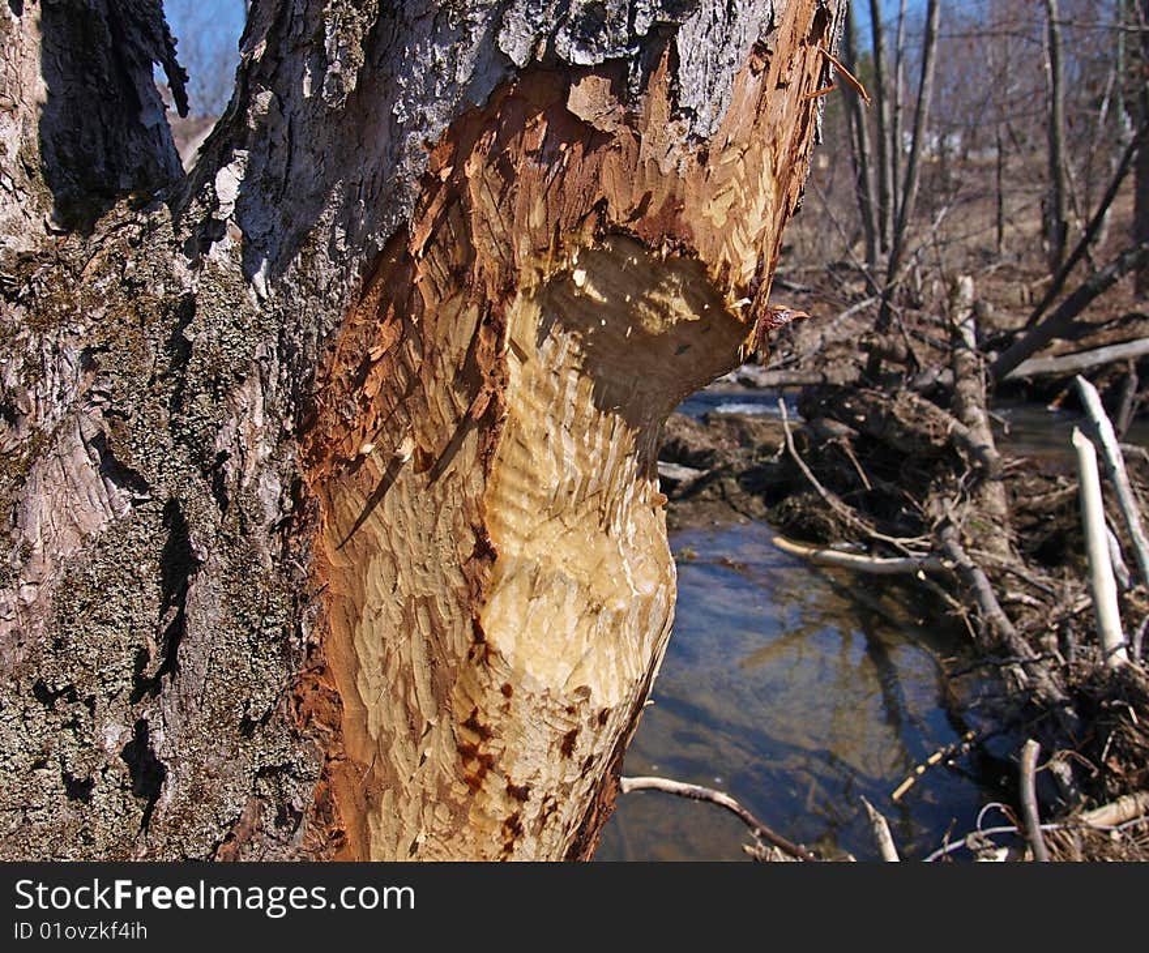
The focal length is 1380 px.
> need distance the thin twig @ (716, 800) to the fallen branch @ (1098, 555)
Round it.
141 centimetres
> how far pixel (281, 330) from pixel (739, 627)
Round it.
304 centimetres
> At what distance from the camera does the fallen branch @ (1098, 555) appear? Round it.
372 centimetres
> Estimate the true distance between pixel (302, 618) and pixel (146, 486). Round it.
31 centimetres
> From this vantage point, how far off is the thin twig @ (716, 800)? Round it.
300 centimetres
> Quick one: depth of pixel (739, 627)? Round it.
485 centimetres
